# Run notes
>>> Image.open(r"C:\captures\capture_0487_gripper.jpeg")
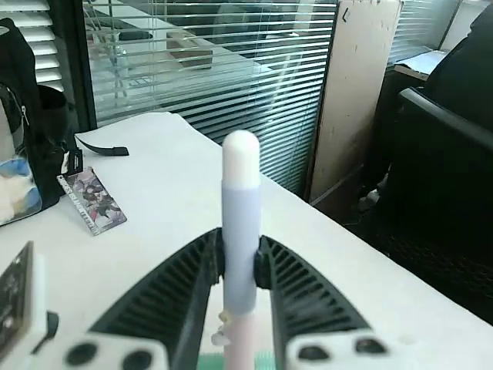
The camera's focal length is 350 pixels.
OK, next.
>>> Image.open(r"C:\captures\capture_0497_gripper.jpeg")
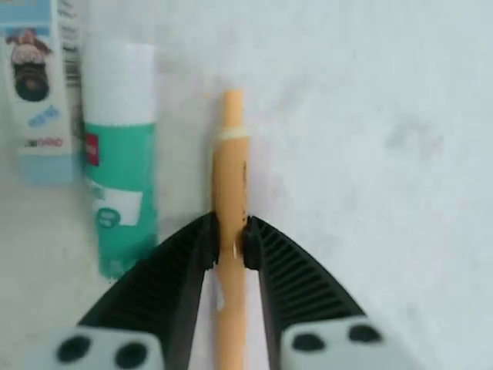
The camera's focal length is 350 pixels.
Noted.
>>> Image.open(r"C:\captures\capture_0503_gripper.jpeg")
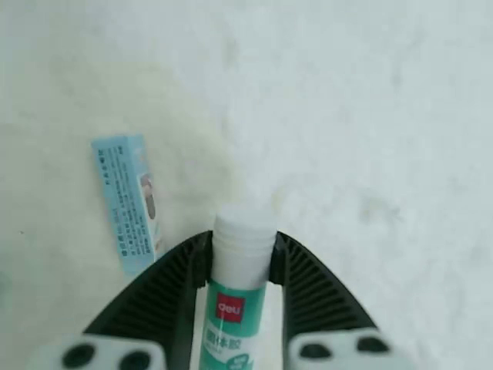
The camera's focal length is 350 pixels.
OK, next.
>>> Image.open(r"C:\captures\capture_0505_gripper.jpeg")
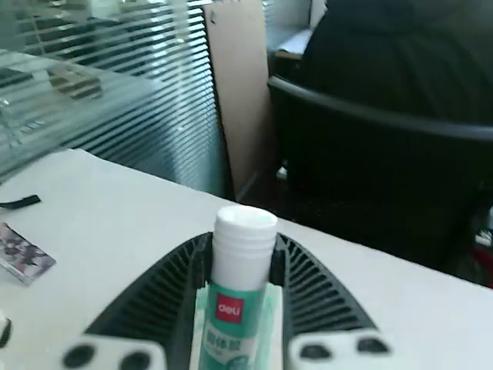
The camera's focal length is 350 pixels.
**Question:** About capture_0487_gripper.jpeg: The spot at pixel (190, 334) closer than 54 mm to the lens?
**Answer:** No.

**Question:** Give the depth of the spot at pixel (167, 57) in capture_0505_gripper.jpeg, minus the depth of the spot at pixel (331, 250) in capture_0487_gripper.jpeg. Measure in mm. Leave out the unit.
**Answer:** 449

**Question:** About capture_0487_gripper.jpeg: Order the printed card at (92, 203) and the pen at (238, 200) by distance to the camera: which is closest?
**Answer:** pen

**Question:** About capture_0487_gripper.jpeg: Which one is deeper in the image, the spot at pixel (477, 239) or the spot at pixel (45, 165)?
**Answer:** spot at pixel (477, 239)

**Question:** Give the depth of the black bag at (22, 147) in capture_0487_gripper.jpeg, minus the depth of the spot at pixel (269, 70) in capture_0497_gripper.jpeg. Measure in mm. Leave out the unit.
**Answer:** 256

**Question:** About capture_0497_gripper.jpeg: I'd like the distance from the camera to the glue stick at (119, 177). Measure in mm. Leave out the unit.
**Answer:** 111

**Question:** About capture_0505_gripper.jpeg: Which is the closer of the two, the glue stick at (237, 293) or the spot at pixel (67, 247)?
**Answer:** glue stick at (237, 293)

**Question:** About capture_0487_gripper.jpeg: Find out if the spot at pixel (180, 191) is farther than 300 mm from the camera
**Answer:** Yes.

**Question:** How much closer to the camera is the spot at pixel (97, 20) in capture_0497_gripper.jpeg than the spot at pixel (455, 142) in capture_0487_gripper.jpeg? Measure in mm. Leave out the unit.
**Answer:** 441

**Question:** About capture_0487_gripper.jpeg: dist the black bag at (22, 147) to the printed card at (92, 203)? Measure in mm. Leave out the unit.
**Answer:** 96

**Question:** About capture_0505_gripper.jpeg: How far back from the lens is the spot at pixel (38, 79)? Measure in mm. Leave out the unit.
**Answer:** 670

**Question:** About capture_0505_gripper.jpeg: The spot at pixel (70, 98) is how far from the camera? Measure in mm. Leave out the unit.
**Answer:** 742

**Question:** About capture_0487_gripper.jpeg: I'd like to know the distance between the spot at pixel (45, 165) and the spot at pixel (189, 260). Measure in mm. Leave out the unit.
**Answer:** 353

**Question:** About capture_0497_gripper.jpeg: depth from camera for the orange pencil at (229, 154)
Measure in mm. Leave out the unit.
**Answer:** 123

